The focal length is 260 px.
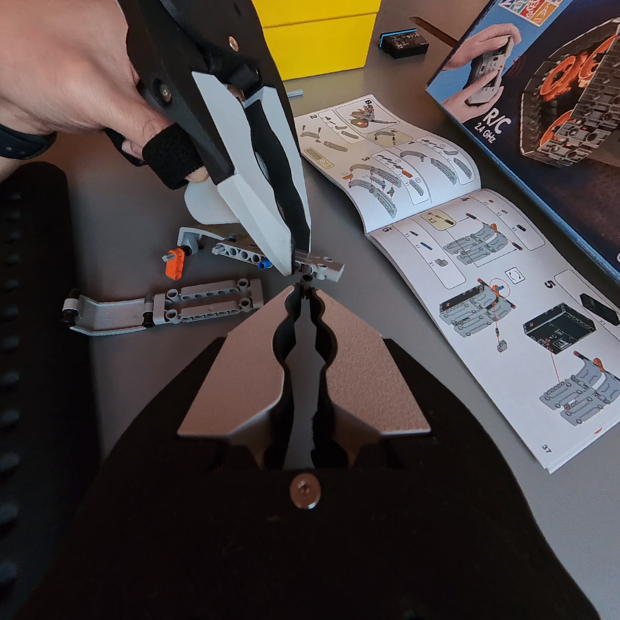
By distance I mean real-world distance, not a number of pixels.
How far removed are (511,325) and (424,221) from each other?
0.327 feet

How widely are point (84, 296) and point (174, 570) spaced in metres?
0.19

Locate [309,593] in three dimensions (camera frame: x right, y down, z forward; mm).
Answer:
(0, 42, 39)

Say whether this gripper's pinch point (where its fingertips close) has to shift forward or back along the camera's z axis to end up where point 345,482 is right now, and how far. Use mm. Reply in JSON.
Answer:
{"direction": "back", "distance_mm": 102}

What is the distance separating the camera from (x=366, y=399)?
0.239ft

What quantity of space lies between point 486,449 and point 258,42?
0.687 feet

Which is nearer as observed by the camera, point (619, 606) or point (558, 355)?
point (619, 606)

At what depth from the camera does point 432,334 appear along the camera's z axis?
6.94 inches

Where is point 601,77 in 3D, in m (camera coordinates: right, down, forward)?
(0.185, -0.147, 0.165)

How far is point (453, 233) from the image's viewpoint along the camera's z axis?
0.20 metres

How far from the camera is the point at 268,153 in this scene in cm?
16.1

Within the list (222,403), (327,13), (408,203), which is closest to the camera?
(222,403)

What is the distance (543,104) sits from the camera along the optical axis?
186 millimetres

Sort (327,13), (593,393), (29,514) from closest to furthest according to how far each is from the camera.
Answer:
(29,514)
(593,393)
(327,13)

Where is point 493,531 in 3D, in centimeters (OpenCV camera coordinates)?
(3.2, 3.9, 4.5)

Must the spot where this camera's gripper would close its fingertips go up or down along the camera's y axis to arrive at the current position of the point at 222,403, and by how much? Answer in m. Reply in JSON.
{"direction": "down", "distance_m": 0.039}

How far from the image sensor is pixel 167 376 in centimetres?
16.3

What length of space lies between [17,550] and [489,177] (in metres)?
0.39

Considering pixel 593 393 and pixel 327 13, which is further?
pixel 327 13

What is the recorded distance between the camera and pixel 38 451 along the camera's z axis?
125 millimetres

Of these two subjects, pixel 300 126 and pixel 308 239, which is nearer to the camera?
pixel 308 239

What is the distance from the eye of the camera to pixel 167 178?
0.14m

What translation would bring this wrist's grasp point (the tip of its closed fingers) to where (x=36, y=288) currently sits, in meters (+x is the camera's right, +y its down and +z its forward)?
(-0.172, 0.000, 0.012)

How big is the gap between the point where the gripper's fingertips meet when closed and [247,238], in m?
0.06

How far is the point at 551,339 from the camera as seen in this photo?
0.17m

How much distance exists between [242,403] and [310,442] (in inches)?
3.61

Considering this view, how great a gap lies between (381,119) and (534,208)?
0.18 meters
